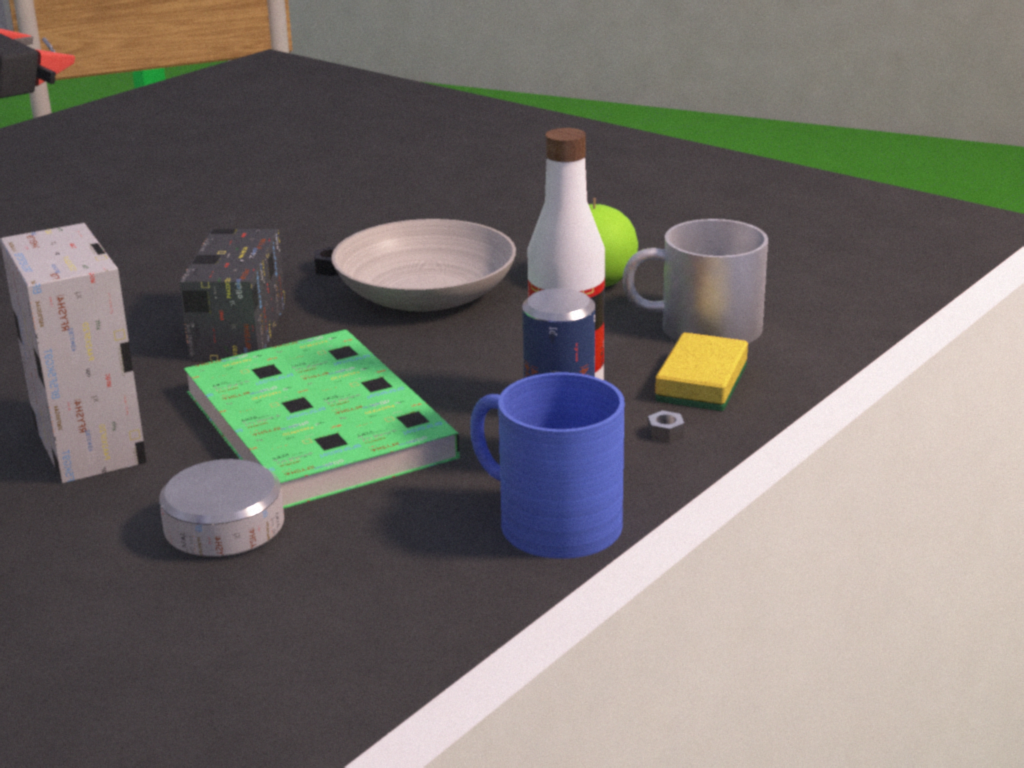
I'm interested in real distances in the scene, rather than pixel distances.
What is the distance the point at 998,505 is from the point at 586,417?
12.01 inches

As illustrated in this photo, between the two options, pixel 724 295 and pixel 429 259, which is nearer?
pixel 724 295

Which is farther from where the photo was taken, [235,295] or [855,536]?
[235,295]

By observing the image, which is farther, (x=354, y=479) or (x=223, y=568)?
(x=354, y=479)

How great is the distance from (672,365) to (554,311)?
0.20 metres

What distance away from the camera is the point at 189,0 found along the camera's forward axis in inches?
93.22

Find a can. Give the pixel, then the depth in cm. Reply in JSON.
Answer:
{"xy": [222, 508], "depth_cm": 105.5}

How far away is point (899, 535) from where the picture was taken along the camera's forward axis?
0.78m

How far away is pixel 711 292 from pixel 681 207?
0.35 metres

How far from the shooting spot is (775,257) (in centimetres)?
152.4

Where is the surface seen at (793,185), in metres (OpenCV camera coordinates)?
(0.314, -0.222, 1.707)

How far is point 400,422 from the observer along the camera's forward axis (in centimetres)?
118.6

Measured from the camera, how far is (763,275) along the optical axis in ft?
4.39

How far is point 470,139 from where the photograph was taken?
73.76 inches

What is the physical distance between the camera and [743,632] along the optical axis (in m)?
0.66

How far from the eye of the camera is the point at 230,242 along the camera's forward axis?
54.36 inches

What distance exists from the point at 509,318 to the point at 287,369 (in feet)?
0.77

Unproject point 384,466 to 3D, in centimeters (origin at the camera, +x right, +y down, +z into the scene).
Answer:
(-9.6, 6.2, 115.2)
